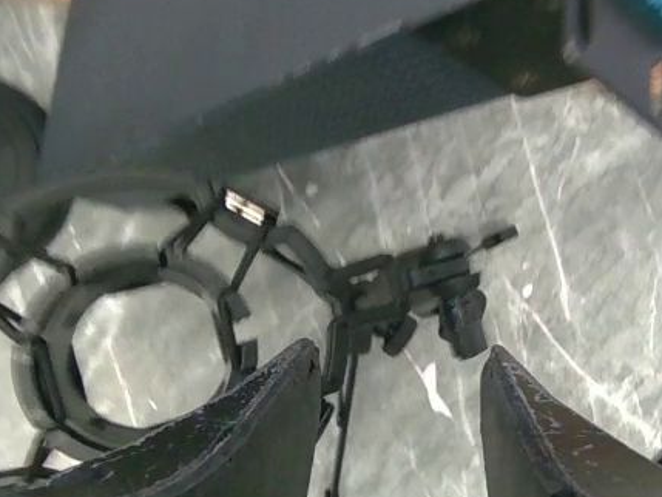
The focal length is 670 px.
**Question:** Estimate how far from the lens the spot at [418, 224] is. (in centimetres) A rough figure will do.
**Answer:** 39 cm or so.

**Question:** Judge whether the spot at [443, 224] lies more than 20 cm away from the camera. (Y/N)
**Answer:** Y

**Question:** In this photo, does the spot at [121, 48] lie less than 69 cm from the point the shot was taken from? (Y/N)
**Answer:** Y

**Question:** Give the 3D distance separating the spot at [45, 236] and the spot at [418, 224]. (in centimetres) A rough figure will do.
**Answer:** Straight line: 20 cm.

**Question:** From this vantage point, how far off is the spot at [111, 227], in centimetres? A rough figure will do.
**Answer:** 37 cm.

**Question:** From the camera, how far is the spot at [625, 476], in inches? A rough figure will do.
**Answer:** Its depth is about 3 in.

